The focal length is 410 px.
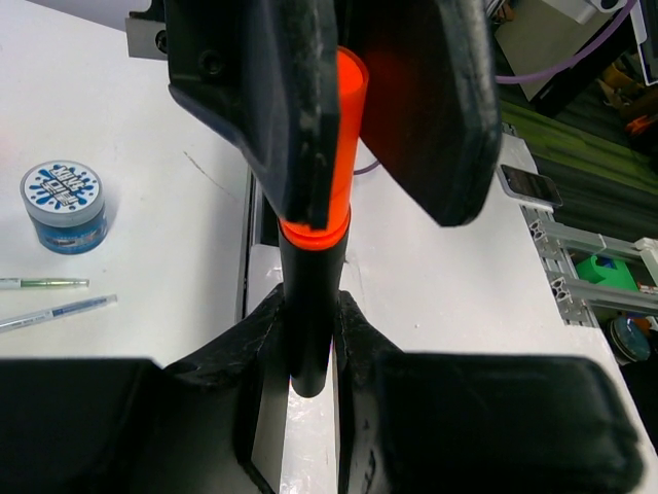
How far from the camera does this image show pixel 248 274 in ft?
1.533

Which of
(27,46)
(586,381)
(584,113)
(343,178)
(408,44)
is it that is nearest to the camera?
(586,381)

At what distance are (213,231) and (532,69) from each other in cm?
328.5

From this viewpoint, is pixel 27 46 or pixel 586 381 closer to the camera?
pixel 586 381

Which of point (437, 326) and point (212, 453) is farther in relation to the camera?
point (437, 326)

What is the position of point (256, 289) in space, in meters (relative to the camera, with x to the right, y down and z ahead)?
(-0.082, 0.044, 0.459)

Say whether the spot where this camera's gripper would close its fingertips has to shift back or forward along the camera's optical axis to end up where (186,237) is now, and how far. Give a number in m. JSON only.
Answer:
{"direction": "forward", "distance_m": 0.313}

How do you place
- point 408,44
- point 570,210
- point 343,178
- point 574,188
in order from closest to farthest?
1. point 408,44
2. point 343,178
3. point 570,210
4. point 574,188

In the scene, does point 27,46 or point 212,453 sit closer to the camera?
point 212,453

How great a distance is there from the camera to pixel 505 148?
0.838 metres

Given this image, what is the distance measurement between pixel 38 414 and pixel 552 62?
137.42 inches

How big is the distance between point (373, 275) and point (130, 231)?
301 mm

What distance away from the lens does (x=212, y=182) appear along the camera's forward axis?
1.696 feet

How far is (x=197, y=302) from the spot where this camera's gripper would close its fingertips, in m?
0.311

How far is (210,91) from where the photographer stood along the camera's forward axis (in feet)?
0.316

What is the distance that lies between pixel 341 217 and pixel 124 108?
0.543m

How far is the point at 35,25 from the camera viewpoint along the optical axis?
54.0cm

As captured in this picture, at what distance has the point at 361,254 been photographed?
55.3 centimetres

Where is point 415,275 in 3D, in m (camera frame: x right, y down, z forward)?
(0.123, 0.035, 0.572)

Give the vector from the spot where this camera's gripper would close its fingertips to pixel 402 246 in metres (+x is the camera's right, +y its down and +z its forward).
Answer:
(0.113, -0.023, 0.440)

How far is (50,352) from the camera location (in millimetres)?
353

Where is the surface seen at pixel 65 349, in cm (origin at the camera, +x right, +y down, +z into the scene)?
(-23.6, 8.8, 35.8)

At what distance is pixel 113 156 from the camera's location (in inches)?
18.90

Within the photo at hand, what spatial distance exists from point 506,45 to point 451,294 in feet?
11.179

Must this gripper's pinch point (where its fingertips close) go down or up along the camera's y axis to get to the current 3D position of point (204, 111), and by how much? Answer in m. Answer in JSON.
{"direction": "up", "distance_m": 0.049}

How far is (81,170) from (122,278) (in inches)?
4.39

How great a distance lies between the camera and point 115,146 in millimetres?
489
